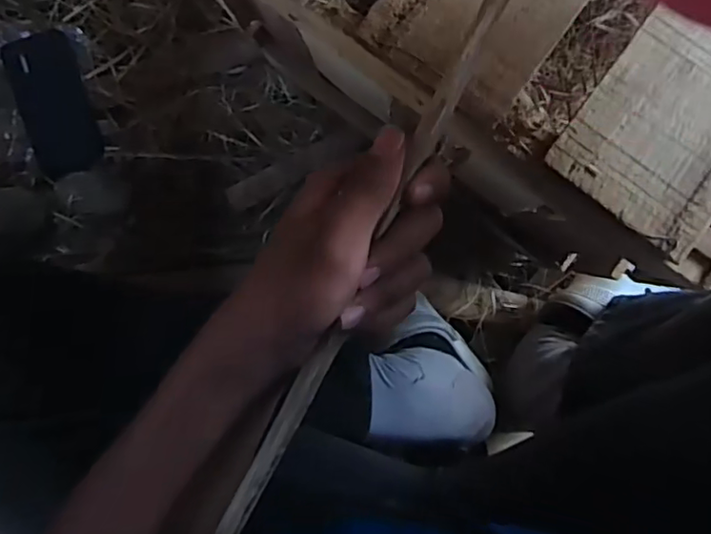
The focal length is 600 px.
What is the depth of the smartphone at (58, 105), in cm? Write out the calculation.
Edge pixels: (30, 34), (77, 173)
True span parallel to the image plane ≈ 17.4 cm
Apparent span = √((77 - 30)² + (173 - 34)²) = 147 px
Distance from the camera = focal length × true span / apparent span = 600 × 17.4 / 147 = 71.0 cm
